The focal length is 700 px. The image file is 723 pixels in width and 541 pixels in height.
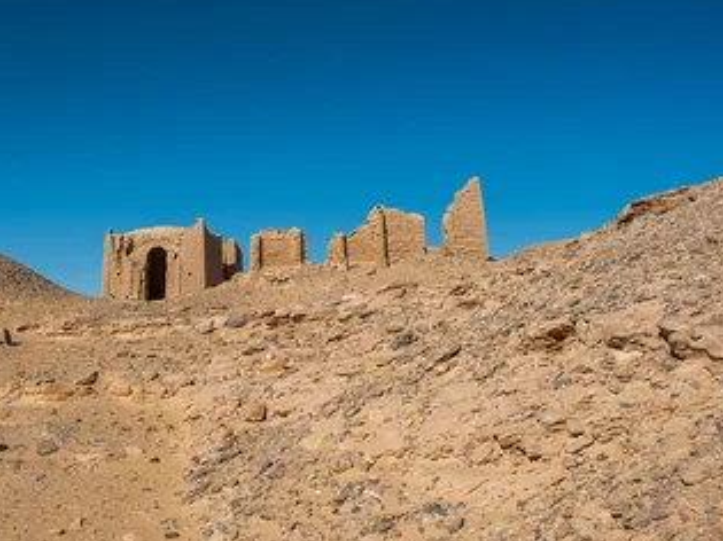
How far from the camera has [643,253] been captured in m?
10.1

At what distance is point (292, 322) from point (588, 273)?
5.82 metres

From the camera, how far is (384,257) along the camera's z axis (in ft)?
79.6

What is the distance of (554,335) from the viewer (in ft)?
27.5

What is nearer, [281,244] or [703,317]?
[703,317]

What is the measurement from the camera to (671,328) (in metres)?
7.28

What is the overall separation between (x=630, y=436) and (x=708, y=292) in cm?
228

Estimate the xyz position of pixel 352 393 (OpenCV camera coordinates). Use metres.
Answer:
(-0.16, 1.68, 9.74)

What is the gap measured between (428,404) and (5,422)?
763 cm

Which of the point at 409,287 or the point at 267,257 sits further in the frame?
the point at 267,257

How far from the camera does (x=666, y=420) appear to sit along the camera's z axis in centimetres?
635

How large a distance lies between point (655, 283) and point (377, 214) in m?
16.0

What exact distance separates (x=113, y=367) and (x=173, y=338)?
1754 mm

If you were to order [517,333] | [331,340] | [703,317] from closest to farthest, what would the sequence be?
[703,317], [517,333], [331,340]

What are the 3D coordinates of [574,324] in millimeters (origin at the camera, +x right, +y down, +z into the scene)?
(2407, 611, 8434)

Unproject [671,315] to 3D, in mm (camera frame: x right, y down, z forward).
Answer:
(3123, 448, 7626)

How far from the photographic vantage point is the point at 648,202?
13584 millimetres

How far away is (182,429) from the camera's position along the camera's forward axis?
11.3m

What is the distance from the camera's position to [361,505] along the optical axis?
7439mm

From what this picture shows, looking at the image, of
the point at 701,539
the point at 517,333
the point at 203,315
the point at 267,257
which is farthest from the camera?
the point at 267,257

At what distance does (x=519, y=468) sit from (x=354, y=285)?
45.5ft

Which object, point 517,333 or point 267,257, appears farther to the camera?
point 267,257

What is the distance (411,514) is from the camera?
6988 millimetres
